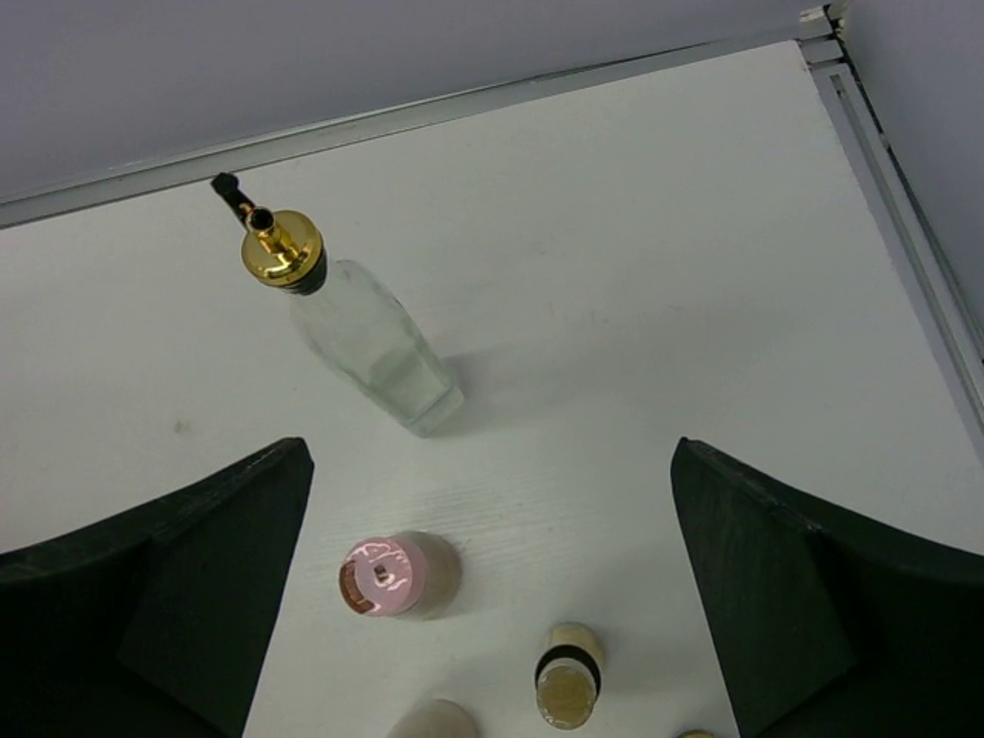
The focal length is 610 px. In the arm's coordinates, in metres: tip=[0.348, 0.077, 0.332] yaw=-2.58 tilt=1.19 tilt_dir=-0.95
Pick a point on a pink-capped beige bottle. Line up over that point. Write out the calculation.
Pink-capped beige bottle: pixel (405, 575)
Spot straight below the gripper: (552, 534)
Error right in the picture ~ -0.084 m
Error up in the picture ~ -0.030 m
Picture right, in the arm's axes = (cos(yaw), sin(yaw)) = (cos(-2.58), sin(-2.58)) = (-0.846, -0.533)
Picture up, in the arm's axes = (-sin(yaw), cos(yaw)) = (0.533, -0.846)
Move = error right * picture right + error up * picture up = -0.084 * (-0.846, -0.533) + (-0.030) * (0.533, -0.846) = (0.055, 0.070) m
New position = tip + move = (0.348, 0.077) + (0.055, 0.070) = (0.403, 0.147) m
Distance to move = sqrt(0.055**2 + 0.070**2) = 0.089 m
Lined up to begin with (within 0.02 m)? 0.089 >= 0.02, so no
